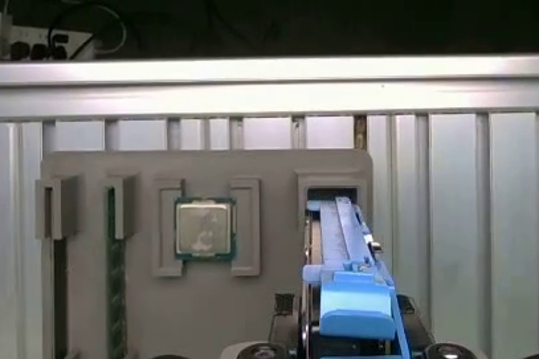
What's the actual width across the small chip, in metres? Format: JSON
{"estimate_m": 0.034}
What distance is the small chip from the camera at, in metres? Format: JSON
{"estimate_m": 0.315}
